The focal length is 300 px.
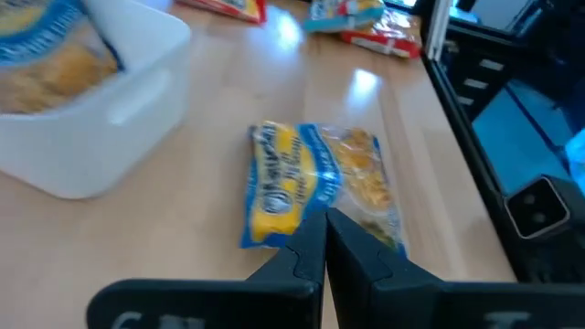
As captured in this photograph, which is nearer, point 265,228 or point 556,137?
point 265,228

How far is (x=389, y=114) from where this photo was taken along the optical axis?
35.5cm

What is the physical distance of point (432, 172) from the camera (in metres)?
0.30

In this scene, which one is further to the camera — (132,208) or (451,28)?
(451,28)

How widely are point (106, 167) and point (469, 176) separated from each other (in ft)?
1.09

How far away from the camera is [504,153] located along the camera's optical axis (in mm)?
1888

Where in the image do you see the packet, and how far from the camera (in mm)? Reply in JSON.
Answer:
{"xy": [311, 183], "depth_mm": 214}

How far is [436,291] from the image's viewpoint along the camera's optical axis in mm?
36

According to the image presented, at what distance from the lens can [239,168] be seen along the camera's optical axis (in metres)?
0.25

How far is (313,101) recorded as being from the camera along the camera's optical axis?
1.104 feet

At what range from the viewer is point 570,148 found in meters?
2.02

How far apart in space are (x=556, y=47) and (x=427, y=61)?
1.006 ft

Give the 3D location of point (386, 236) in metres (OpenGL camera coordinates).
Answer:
(0.061, -0.046, -0.199)

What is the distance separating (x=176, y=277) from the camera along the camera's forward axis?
0.18 metres

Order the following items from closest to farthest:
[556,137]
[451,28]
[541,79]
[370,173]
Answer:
[370,173], [451,28], [556,137], [541,79]

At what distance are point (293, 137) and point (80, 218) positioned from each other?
0.16 metres

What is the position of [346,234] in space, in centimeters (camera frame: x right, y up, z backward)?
(1.4, -1.9, -8.2)

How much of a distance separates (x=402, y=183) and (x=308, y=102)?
13.4 cm
